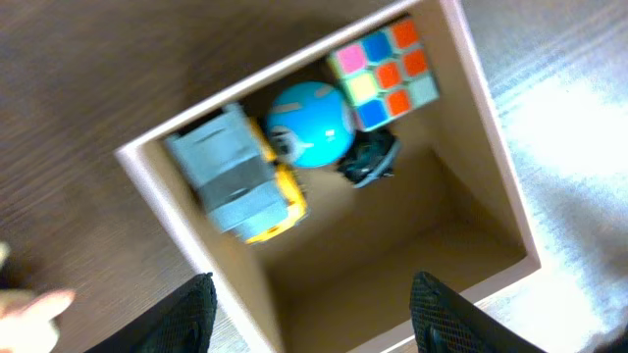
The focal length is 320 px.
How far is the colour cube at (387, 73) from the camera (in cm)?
20.9
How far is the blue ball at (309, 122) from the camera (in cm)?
20.8
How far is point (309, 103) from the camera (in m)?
0.200
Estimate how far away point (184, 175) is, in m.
0.214
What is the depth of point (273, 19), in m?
0.245
